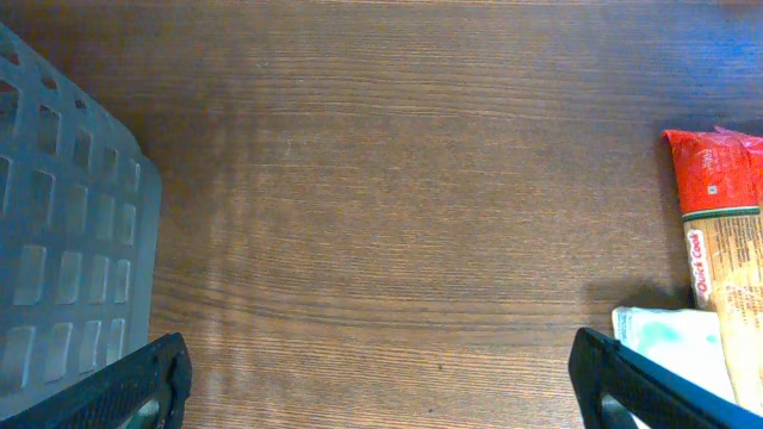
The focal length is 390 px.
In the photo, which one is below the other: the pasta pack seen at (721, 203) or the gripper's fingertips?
the gripper's fingertips
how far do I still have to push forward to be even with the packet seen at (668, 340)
approx. 10.9 cm
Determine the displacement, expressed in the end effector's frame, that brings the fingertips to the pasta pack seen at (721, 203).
22.6 cm right, then 3.3 cm down, then 16.3 cm forward
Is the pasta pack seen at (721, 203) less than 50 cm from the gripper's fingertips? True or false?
true
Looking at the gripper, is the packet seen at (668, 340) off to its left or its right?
right
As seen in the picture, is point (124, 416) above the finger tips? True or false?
false
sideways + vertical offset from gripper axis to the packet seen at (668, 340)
17.7 cm right, then 10.2 cm down
